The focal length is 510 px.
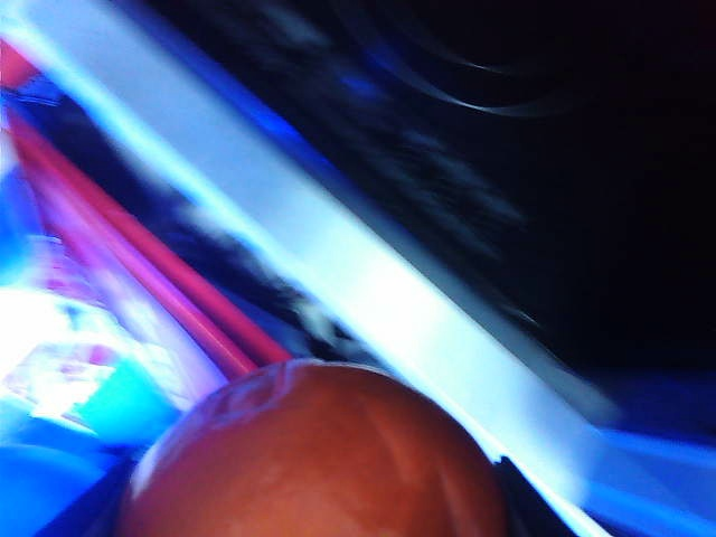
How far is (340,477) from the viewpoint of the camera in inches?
2.93

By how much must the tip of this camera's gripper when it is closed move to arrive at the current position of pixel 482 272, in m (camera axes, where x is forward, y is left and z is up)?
(0.133, -0.062, 0.035)

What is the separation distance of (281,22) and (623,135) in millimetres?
170

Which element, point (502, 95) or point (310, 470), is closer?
point (310, 470)

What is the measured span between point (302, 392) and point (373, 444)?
15 millimetres

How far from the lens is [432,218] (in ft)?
0.746

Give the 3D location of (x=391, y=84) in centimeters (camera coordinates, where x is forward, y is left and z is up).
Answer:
(23.1, -1.2, 8.3)

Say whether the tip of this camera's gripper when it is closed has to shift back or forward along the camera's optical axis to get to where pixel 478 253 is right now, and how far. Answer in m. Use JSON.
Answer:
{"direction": "forward", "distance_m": 0.133}

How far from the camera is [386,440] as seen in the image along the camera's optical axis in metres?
0.080

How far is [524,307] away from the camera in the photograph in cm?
23.0

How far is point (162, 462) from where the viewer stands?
82mm

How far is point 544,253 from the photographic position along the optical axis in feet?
0.767

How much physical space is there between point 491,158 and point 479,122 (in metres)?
0.018

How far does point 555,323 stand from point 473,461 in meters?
0.158

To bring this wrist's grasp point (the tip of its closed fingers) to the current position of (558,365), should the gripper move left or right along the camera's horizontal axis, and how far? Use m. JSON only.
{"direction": "right", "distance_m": 0.097}

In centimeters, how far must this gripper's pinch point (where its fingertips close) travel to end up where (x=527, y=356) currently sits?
15.9

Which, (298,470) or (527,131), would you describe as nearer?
(298,470)

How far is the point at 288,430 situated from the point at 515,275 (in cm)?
17.3

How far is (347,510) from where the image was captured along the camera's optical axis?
0.235ft

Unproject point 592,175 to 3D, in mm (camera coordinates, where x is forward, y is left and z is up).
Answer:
(244, -109, 44)

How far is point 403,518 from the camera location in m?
0.073

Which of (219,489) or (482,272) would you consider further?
(482,272)

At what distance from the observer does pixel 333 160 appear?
0.727 feet

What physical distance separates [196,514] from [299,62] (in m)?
0.195

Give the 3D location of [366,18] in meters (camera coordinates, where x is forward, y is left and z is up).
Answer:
(0.232, -0.001, 0.113)
